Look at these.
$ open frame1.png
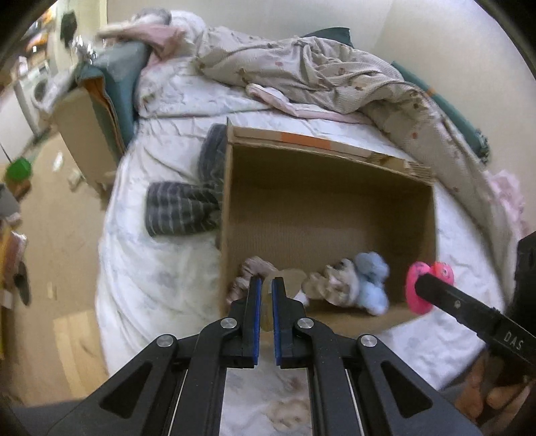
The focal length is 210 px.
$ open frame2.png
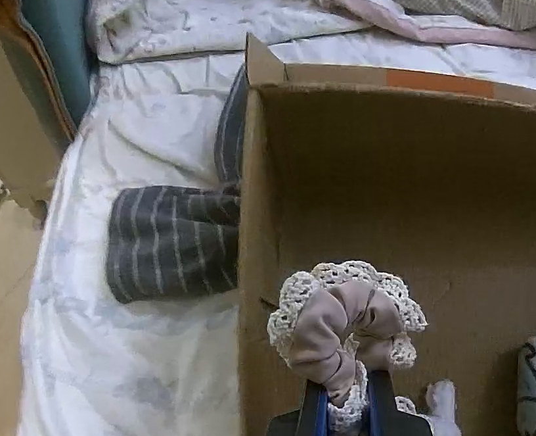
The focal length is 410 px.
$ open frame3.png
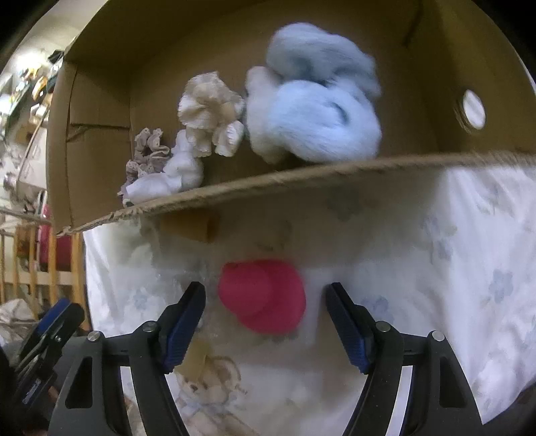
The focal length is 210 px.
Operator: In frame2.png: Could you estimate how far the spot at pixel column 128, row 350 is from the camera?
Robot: Around 26.3cm
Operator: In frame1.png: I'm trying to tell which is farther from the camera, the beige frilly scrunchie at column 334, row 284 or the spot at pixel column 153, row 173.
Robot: The spot at pixel column 153, row 173
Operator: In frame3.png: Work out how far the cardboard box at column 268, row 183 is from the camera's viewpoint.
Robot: Around 4.1cm
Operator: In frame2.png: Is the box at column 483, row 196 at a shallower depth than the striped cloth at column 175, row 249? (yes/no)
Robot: Yes
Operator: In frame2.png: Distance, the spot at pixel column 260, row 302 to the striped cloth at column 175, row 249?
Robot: Around 13.8cm
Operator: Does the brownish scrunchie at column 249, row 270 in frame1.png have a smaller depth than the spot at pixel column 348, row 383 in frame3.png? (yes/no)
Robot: No
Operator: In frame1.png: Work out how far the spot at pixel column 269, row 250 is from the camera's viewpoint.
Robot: Around 27.4cm
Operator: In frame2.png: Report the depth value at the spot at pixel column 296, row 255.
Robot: Around 24.5cm
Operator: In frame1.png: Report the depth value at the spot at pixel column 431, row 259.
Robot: Around 22.3cm
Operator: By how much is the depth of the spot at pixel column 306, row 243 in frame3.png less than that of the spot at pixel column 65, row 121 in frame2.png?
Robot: 33.7cm
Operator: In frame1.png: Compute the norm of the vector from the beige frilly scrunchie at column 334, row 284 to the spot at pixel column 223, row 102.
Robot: Around 52.9cm
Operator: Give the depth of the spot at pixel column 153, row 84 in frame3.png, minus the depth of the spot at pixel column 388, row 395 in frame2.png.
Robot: 5.5cm
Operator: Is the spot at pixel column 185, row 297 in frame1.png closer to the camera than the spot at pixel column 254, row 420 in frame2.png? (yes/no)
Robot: No
